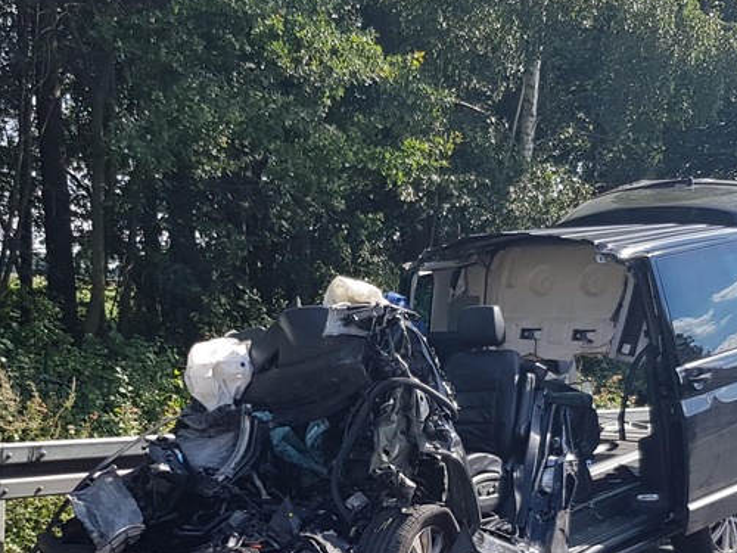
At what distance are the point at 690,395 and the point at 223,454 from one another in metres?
2.90

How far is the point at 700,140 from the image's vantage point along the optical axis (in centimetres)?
2076

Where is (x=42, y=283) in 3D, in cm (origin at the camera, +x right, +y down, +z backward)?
(-416, 10, -1540)

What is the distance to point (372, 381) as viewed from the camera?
20.1ft

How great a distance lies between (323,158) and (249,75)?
1.11 metres

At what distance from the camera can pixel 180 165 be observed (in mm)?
12403

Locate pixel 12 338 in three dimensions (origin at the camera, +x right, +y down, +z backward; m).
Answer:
(-3.88, 0.68, -13.17)

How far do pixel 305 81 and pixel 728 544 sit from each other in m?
6.22

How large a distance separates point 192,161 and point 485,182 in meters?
4.14

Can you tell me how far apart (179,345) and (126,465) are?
642 centimetres

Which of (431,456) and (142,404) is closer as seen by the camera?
(431,456)

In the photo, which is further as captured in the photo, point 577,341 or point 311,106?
point 311,106

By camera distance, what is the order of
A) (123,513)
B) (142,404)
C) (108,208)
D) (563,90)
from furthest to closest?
1. (563,90)
2. (108,208)
3. (142,404)
4. (123,513)

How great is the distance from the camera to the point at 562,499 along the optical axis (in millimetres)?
6671

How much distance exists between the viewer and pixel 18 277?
596 inches

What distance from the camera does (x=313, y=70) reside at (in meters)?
11.6

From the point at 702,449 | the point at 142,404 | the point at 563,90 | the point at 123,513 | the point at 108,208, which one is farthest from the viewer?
the point at 563,90

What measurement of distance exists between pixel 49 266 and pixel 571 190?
6788 mm

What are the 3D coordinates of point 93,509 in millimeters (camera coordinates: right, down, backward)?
(-1342, 1139, -5860)

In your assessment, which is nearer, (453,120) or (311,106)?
(311,106)

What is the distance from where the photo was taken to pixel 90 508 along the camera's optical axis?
586 centimetres

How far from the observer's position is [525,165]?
14.8 m

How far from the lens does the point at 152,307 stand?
14.2 m
